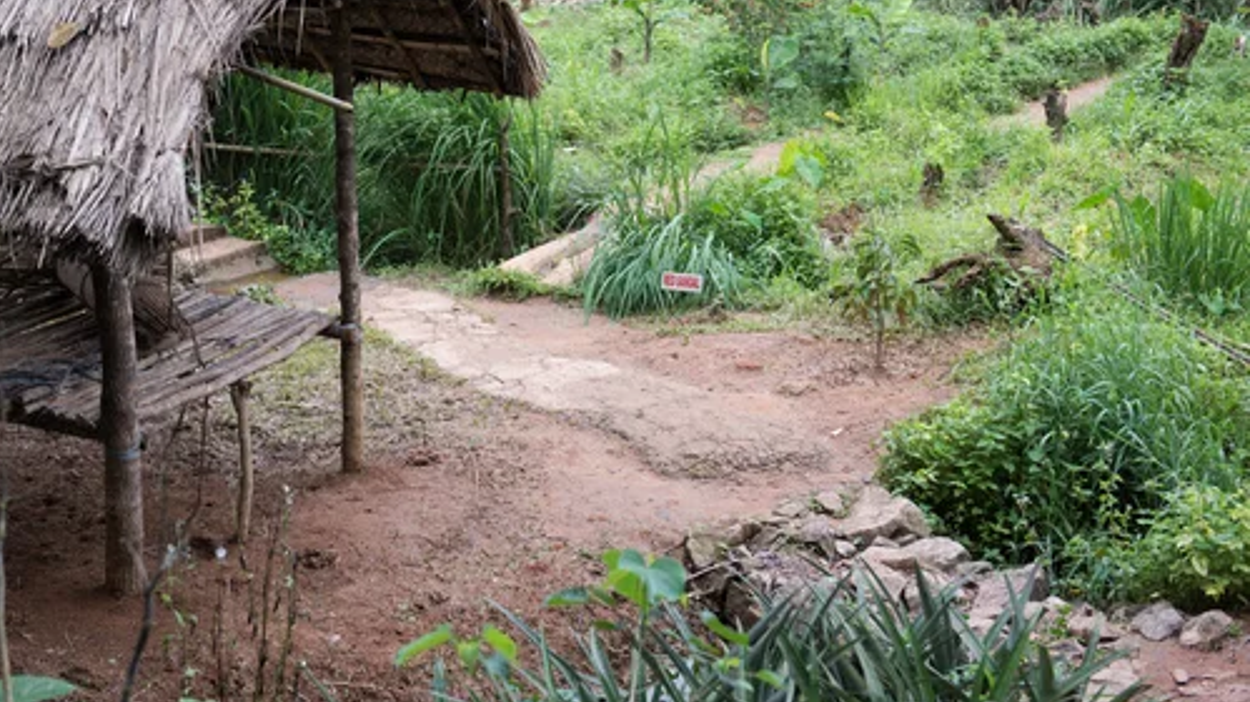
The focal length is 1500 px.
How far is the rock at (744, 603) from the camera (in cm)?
460.5
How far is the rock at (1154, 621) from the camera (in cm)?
449.2
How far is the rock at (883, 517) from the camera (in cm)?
515.6
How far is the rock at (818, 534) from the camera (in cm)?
503.5
